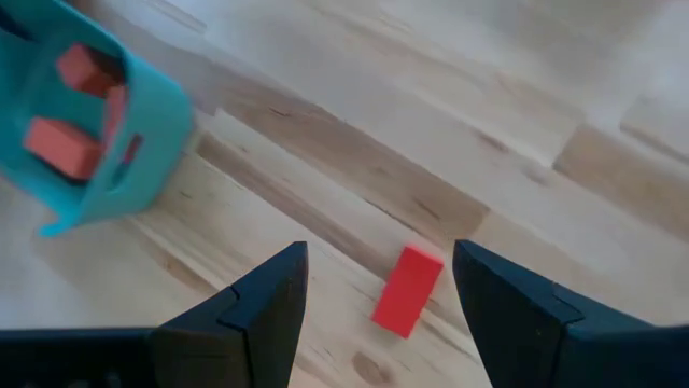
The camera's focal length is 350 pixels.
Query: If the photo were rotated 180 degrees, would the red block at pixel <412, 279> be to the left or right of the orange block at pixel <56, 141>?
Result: Left
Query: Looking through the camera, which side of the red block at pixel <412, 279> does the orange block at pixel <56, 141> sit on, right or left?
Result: Left
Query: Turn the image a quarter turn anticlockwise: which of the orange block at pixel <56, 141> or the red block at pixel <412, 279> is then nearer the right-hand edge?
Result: The red block
